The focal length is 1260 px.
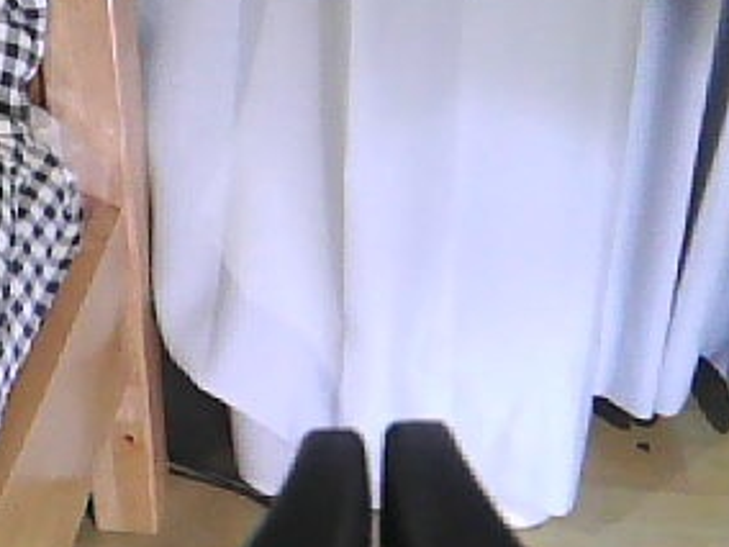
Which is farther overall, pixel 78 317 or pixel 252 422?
pixel 252 422

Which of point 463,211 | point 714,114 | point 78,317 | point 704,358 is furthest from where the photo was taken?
point 704,358

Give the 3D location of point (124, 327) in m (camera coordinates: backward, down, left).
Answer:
(-1.093, 0.046, 0.205)

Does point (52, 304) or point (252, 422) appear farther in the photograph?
point (252, 422)

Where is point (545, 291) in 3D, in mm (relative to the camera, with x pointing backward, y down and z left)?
(-1132, 16, -161)

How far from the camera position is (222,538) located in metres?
1.293

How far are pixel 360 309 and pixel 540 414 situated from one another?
217mm

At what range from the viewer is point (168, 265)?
43.89 inches

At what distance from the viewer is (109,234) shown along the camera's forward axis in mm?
1009

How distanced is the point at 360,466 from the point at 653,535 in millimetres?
1277

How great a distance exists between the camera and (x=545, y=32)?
1016mm

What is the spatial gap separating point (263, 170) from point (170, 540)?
423mm

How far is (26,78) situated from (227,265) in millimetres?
256

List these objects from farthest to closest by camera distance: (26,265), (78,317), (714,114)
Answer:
(714,114) → (78,317) → (26,265)

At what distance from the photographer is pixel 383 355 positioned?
113.3cm

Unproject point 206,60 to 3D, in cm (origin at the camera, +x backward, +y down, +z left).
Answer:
(-105.3, -17.8, 13.2)

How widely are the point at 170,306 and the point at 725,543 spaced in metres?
0.625

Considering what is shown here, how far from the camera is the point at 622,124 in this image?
1.050 meters

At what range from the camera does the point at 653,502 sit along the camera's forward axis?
4.467 ft

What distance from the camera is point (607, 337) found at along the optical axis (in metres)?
1.343

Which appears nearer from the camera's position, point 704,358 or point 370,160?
point 370,160

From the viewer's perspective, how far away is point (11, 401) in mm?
837

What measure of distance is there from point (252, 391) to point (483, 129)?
12.16 inches
